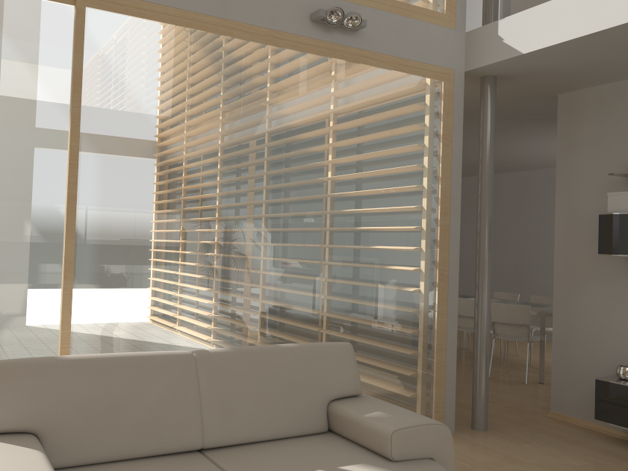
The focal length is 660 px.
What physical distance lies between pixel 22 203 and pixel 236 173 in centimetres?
120

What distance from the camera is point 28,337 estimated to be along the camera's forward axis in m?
3.49

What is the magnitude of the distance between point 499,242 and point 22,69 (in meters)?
9.07

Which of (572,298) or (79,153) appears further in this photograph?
(572,298)

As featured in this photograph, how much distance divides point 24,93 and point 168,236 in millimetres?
1064

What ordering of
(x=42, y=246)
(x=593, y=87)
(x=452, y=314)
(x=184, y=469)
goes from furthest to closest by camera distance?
(x=593, y=87) → (x=452, y=314) → (x=42, y=246) → (x=184, y=469)

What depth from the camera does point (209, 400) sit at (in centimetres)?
301

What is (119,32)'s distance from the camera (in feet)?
12.1

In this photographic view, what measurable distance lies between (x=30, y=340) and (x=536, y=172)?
8.81 m

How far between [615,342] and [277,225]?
2.79 meters

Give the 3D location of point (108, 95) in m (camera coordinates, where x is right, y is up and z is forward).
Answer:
(-1.13, 0.77, 3.66)

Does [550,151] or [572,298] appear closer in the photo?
[572,298]

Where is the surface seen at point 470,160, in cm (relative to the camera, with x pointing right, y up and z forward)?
(231, 112, 972)

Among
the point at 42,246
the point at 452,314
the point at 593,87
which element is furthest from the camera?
the point at 593,87

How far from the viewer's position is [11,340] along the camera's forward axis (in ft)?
11.3

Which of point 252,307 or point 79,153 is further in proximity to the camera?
point 252,307

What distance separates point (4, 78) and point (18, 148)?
358 millimetres

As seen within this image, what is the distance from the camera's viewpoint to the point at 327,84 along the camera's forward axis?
4356mm

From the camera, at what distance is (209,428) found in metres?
2.96

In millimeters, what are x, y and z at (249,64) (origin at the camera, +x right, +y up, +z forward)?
(-400, 1053, 4074)

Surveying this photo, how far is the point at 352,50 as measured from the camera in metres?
4.45

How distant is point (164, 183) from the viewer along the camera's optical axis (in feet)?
12.5

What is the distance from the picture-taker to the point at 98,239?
11.9 ft
